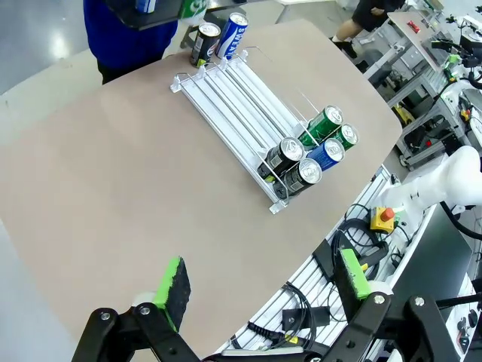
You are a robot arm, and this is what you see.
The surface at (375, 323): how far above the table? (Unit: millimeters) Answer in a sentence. It's 448 mm up.
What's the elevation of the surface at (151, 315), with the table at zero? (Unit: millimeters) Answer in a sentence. Its height is 403 mm.
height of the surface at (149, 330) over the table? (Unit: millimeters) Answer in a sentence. It's 408 mm up.
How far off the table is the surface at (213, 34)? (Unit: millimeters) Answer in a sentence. It's 110 mm up.
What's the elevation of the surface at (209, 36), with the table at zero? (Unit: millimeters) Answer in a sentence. Its height is 109 mm.
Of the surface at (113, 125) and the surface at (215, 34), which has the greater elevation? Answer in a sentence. It's the surface at (215, 34).
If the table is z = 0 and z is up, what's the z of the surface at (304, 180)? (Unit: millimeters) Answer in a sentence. It's 120 mm up.
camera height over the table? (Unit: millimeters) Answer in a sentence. The camera is at 516 mm.
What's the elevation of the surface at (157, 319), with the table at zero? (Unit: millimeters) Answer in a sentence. Its height is 405 mm.
